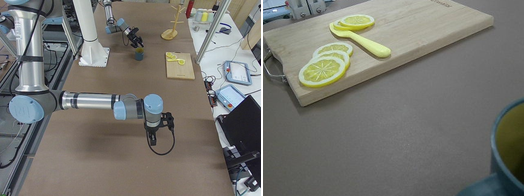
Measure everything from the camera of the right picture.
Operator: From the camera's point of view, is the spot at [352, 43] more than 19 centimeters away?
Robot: yep
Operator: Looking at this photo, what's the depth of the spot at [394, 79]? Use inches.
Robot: Somewhere near 14.8 inches.
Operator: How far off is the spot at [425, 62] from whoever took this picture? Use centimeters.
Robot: I'd estimate 39.8 centimeters.
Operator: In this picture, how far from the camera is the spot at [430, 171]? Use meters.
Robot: Close to 0.255 meters.
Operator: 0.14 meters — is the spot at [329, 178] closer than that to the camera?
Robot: nope
